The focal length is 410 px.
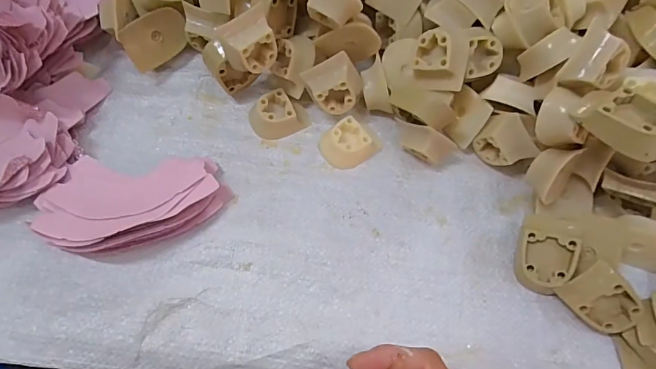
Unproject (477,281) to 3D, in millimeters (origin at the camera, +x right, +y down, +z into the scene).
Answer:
(115, 76, 332)

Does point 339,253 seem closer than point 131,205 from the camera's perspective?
No

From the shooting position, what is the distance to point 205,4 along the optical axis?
0.334 m

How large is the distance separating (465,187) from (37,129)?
13.94 inches

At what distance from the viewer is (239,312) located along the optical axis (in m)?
0.303

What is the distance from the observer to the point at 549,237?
32.0 cm

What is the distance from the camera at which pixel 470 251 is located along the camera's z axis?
341mm

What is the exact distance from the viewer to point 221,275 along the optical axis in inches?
12.28

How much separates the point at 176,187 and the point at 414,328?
0.208m

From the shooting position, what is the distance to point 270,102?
0.355 metres

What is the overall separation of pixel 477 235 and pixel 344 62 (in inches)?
6.90

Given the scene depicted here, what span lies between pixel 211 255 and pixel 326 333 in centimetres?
10.6

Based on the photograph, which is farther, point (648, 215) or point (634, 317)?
point (648, 215)

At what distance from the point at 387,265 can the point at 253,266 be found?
0.347 ft

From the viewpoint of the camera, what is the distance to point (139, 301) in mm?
295

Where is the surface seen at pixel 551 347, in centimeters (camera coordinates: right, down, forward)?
(16.4, 12.1, 32.1)

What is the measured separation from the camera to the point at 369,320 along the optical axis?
0.311 metres

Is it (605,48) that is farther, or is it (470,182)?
(470,182)

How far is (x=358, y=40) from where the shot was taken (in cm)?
33.9

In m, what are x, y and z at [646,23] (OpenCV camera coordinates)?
(0.225, -0.114, 0.320)

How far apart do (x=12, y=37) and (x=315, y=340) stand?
316 millimetres
